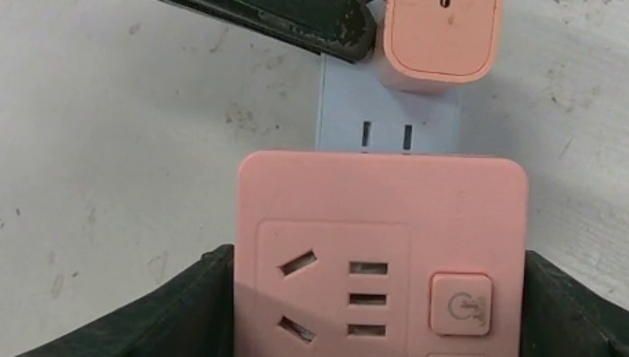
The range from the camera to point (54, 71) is thirty-seven centimetres.
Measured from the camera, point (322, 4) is seventeen centimetres away.
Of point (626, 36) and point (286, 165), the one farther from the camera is point (626, 36).
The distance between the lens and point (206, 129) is thirty-one centimetres.
